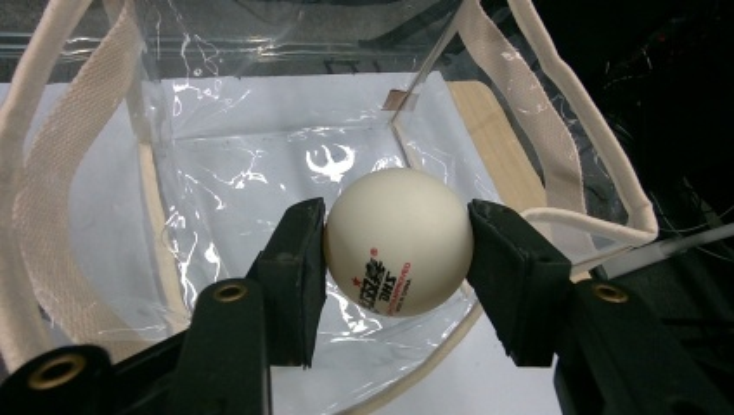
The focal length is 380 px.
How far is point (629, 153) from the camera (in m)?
1.585
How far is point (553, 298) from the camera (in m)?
0.070
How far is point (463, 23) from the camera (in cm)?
25.6
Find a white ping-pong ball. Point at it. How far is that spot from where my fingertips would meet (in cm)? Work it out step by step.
Where the fingertips would meet: at (396, 229), depth ≈ 11.2 cm
White ping-pong ball: at (399, 237), depth ≈ 7.2 cm
Ahead = object depth - fingertip depth = 7.2 - 11.2 = -4.0 cm
Right of the fingertips ≈ -0.3 cm
Down from the fingertips ≈ -0.1 cm
Distance = √(ahead² + right² + down²) = √((-4.0)² + (-0.3)² + (-0.1)²) = 4.0 cm
